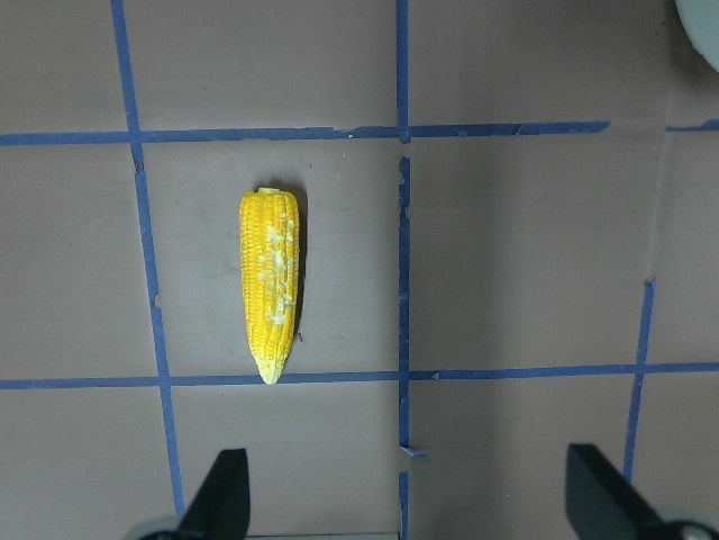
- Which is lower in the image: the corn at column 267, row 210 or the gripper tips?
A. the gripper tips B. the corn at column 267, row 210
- A. the gripper tips
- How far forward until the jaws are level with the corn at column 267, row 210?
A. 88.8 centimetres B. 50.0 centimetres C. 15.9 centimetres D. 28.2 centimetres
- D. 28.2 centimetres
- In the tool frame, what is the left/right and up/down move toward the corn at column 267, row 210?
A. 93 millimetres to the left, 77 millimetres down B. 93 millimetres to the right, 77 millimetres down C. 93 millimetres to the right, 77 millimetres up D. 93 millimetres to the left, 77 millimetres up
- D. 93 millimetres to the left, 77 millimetres up
